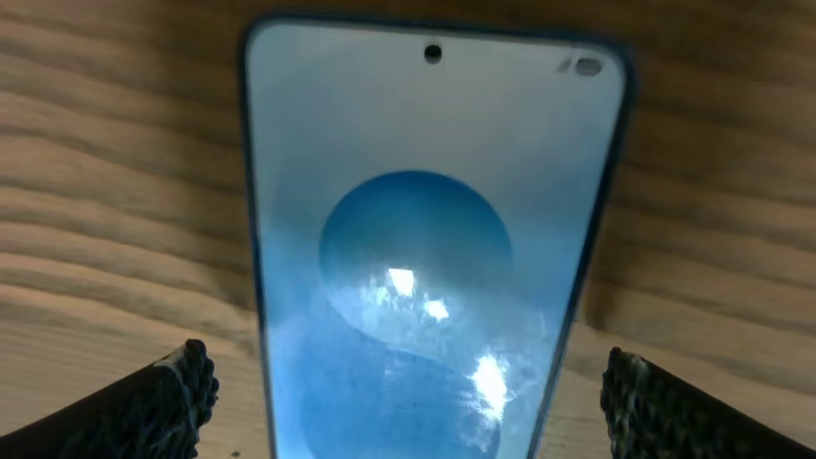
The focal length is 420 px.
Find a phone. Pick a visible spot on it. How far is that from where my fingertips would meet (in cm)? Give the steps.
Where the fingertips would meet: at (407, 376), depth ≈ 9.5 cm
Phone: at (435, 133), depth ≈ 8.1 cm
Ahead = object depth - fingertip depth = 8.1 - 9.5 = -1.4 cm
Right of the fingertips ≈ 0.6 cm
Down from the fingertips ≈ -5.3 cm
Total distance = √(ahead² + right² + down²) = √((-1.4)² + 0.6² + (-5.3)²) = 5.5 cm
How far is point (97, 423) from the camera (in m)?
0.062
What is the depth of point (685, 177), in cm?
9.0
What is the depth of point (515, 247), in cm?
9.0
